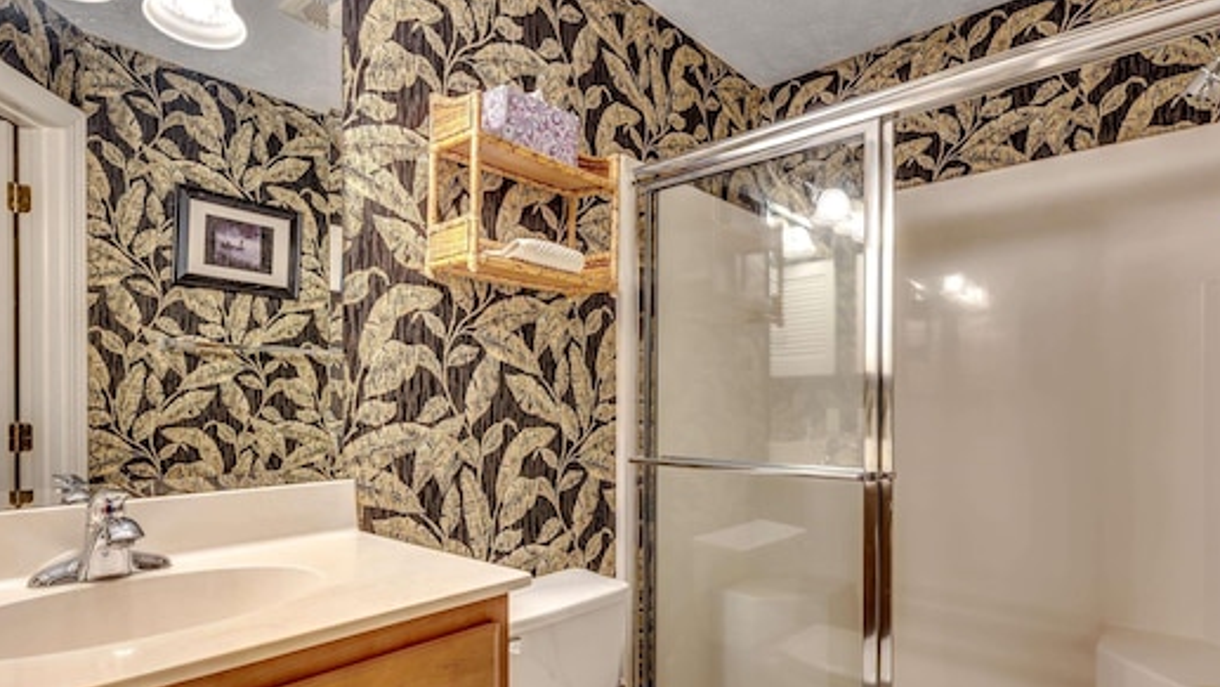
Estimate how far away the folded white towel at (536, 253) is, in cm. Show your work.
Edge pixels: (487, 251), (581, 271)
Real size ~ 22.4 cm
Size in pixels = sqrt((581 - 487)**2 + (271 - 251)**2) = 96 px
Focal length ~ 690 px
Depth = focal length * real size / size in pixels = 690 * 22.4 / 96 = 161.0 cm
